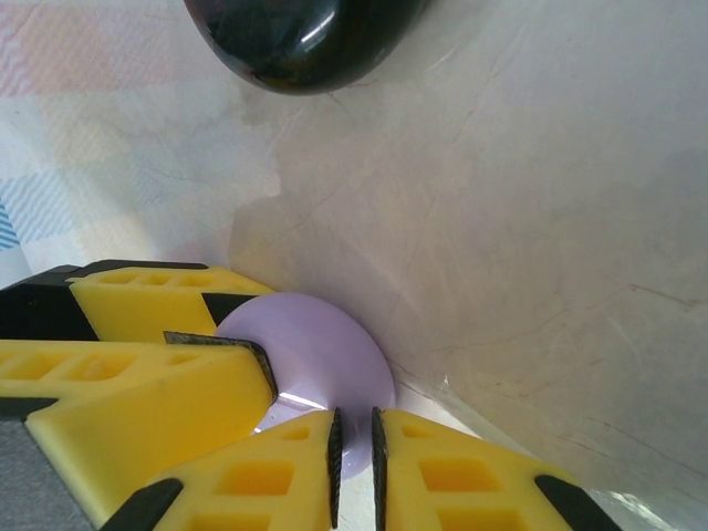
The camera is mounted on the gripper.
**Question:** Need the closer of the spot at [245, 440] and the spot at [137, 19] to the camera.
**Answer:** spot at [245, 440]

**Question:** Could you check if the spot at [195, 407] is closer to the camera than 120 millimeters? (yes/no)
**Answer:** yes

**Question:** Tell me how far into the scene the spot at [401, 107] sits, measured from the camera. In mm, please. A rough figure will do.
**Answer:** 73

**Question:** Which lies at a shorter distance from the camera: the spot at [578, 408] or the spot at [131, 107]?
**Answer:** spot at [578, 408]

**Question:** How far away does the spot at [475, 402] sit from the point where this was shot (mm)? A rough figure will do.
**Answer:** 87

